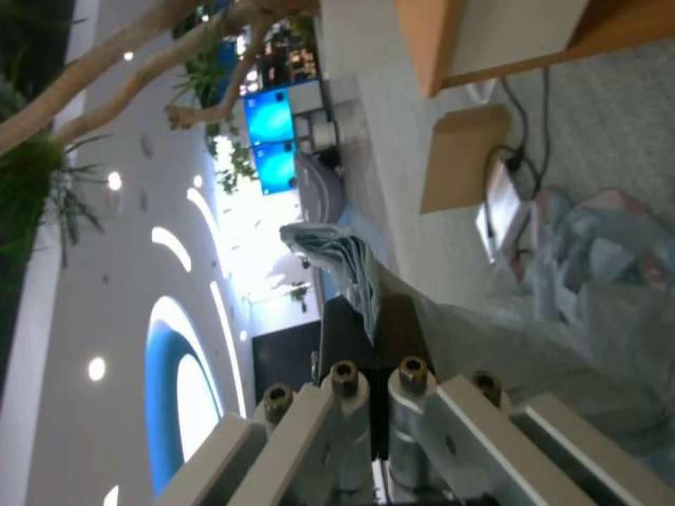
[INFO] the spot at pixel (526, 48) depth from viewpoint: 375 millimetres
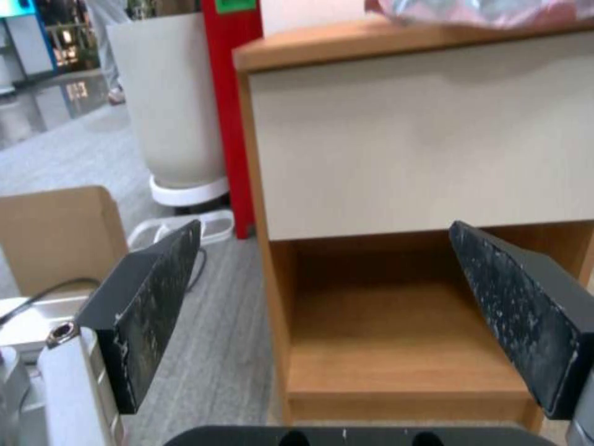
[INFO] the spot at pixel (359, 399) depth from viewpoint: 455 millimetres
